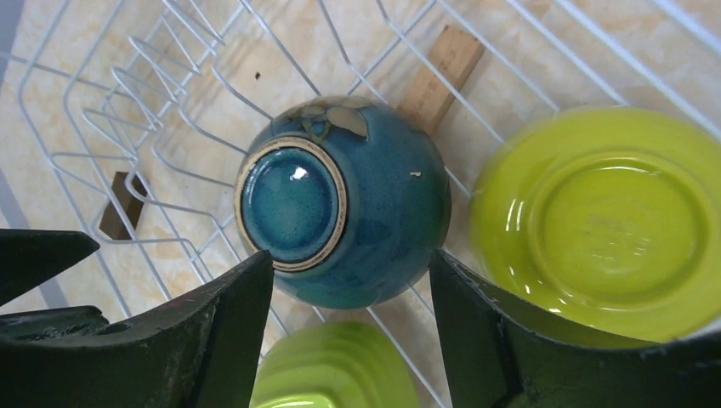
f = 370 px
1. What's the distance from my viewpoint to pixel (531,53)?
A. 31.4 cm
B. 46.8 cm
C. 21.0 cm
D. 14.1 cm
C
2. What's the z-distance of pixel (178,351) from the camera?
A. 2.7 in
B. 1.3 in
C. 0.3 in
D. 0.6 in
A
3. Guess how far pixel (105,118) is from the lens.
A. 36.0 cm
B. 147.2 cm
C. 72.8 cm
A
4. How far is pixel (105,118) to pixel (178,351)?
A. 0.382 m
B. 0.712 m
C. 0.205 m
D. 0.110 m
A
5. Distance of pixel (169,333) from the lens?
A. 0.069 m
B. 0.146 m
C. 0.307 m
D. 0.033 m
A
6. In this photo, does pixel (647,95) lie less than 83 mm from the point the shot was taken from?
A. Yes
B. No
B
